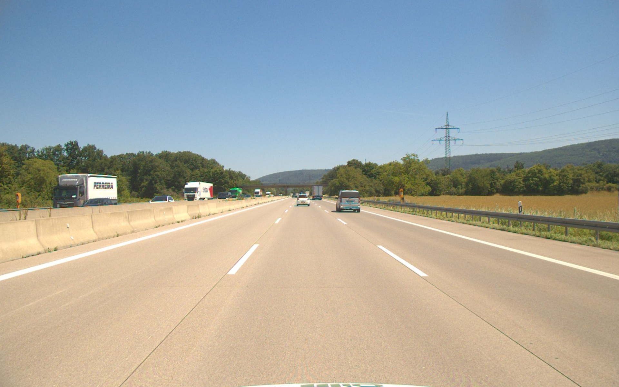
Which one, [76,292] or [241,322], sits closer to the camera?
[241,322]

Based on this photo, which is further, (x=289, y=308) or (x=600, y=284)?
(x=600, y=284)

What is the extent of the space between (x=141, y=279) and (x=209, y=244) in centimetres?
654

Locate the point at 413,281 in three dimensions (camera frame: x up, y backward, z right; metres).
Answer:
(-1.54, -9.21, 1.76)

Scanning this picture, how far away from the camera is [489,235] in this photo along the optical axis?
65.2ft

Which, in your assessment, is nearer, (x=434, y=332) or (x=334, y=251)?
(x=434, y=332)

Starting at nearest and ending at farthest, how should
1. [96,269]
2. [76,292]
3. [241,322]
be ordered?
[241,322] → [76,292] → [96,269]

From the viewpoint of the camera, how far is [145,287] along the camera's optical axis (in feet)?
27.7

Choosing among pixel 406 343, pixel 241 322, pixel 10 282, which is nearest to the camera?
pixel 406 343

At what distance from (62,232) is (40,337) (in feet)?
32.2

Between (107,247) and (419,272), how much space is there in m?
8.88

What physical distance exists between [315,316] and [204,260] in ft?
19.6

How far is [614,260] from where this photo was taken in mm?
12567

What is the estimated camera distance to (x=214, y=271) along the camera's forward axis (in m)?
10.2

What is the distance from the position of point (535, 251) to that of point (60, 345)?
505 inches

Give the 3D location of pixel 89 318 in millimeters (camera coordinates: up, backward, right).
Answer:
(-1479, -6325, -2734)

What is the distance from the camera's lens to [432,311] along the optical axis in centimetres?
691

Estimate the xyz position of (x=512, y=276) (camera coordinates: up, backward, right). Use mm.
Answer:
(-1567, -9968, 3795)

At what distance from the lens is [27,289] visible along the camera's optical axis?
8.17m

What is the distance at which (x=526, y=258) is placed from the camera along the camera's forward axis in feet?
41.6

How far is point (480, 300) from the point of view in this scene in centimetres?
763

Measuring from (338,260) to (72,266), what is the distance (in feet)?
18.7

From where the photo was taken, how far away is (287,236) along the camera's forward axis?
18.7m
